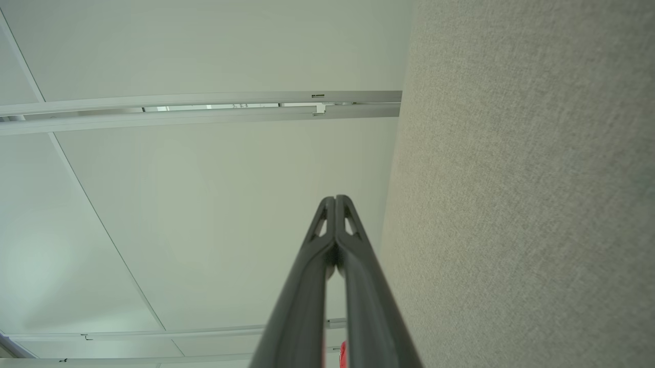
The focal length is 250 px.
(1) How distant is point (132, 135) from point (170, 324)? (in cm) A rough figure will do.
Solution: ~74 cm
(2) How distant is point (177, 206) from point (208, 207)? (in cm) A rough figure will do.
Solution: ~8 cm
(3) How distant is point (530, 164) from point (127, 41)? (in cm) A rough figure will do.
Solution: ~74 cm
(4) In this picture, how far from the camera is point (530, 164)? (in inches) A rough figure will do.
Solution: ~6 in
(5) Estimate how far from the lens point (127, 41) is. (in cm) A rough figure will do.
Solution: ~53 cm
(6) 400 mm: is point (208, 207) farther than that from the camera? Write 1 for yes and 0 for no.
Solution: 1
